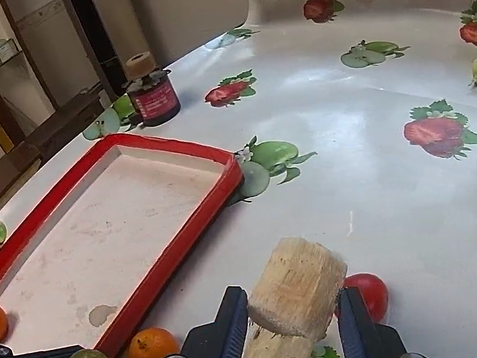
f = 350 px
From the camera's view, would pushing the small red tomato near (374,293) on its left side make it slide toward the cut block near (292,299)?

No

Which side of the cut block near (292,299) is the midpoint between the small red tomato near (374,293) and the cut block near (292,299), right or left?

Right

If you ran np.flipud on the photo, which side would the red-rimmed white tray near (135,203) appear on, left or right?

Left

